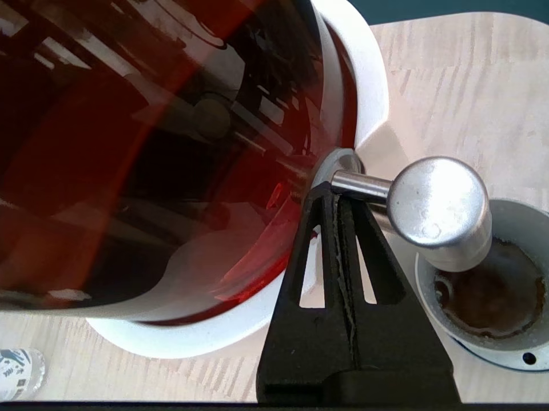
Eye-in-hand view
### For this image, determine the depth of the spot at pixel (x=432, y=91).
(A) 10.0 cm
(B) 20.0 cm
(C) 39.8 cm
C

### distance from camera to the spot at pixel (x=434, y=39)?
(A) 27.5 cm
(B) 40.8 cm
B

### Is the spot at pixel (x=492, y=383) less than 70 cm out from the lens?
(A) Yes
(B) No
A

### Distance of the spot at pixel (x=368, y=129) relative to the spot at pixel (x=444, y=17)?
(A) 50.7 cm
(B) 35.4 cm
B

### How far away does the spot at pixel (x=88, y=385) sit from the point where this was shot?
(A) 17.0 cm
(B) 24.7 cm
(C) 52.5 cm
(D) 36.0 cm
C

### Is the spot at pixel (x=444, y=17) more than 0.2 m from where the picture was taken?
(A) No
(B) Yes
B

